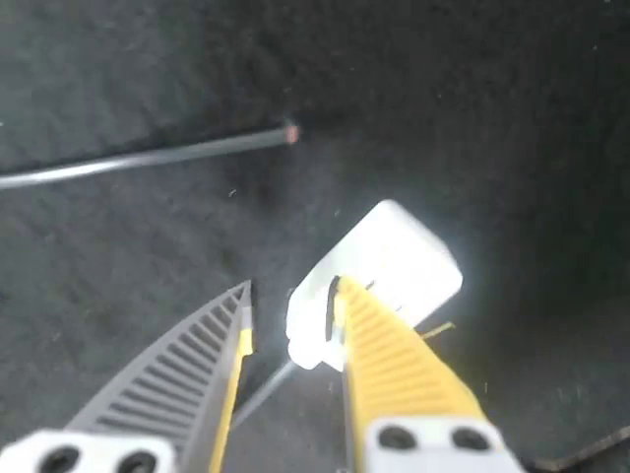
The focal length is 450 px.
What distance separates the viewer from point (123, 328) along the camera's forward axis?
0.159 meters

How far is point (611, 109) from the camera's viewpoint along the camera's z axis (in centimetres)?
13.2

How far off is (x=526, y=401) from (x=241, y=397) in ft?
0.367

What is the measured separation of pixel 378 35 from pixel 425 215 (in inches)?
2.22

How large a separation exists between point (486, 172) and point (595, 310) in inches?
2.75

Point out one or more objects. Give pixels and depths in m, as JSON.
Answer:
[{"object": "white socket block", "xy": [395, 265], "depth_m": 0.139}]

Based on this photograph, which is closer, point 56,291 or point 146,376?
point 146,376

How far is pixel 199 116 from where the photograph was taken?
0.131 m

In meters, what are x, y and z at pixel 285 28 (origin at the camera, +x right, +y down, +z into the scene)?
(-0.005, -0.055, 0.122)

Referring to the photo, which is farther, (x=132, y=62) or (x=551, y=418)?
(x=551, y=418)

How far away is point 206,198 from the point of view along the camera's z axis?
141 millimetres

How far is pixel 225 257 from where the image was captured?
149mm

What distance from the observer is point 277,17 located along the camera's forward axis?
0.396 feet

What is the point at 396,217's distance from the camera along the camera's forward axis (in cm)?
13.7

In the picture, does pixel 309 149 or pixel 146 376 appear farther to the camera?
pixel 309 149

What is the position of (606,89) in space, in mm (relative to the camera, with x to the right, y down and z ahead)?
(88, -41, 130)

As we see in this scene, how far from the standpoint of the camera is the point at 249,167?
0.137 metres
